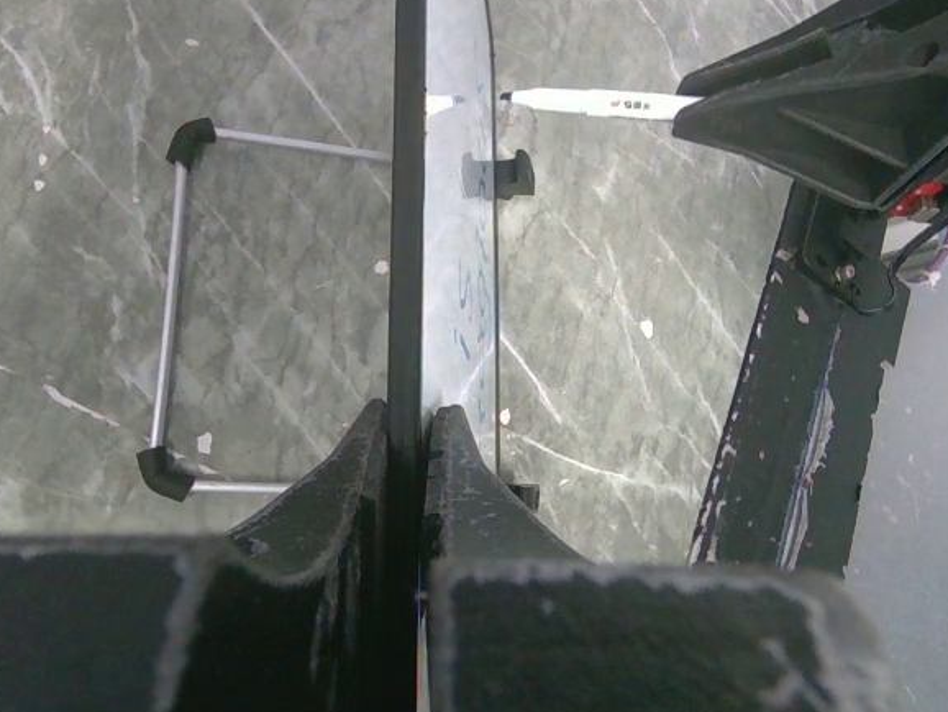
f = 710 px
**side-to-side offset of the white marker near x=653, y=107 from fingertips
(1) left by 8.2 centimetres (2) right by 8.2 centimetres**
2

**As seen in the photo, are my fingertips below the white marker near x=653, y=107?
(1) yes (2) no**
1

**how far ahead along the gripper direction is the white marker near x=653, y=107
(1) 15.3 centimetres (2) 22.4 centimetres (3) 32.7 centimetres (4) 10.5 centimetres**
1

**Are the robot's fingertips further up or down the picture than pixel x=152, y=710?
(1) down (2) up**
2

